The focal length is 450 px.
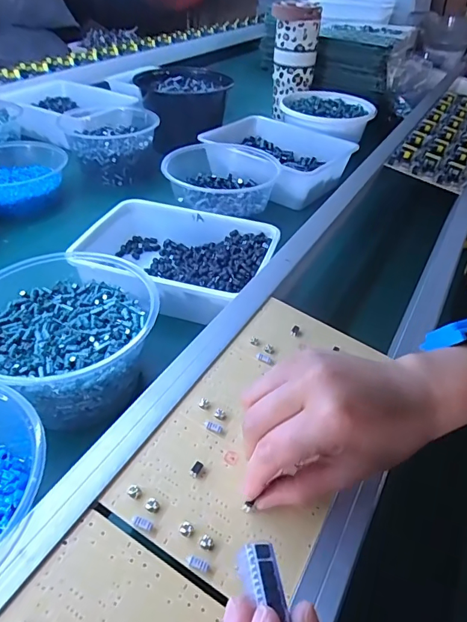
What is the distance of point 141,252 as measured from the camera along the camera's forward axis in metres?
0.543

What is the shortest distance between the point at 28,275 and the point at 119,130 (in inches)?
16.20

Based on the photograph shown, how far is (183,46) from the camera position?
1.175 meters

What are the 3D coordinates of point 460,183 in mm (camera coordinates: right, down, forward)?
(301, -170, 584)

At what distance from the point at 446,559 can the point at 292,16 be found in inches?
33.88

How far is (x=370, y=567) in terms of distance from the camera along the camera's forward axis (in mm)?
325

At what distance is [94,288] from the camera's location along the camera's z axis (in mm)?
397

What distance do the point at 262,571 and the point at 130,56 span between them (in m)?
1.118

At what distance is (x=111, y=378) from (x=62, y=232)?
319 mm

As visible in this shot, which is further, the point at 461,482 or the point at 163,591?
the point at 461,482

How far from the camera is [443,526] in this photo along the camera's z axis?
1.047 feet

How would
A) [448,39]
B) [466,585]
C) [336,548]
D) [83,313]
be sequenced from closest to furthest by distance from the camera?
[336,548] < [466,585] < [83,313] < [448,39]

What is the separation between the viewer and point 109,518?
239 millimetres

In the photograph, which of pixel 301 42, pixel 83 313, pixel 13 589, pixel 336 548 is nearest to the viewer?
pixel 13 589

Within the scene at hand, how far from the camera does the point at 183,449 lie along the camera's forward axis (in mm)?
271

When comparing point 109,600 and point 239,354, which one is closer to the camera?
point 109,600

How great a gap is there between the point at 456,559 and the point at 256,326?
21.2cm

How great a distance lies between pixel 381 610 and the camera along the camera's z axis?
31.2 cm

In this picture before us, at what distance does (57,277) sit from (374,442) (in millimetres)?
303

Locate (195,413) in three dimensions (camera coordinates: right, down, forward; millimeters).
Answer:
(-24, 65, 289)

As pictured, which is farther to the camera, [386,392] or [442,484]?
[442,484]

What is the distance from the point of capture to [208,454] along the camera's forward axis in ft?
0.890

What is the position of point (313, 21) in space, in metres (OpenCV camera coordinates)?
(0.147, -0.531, 0.801)
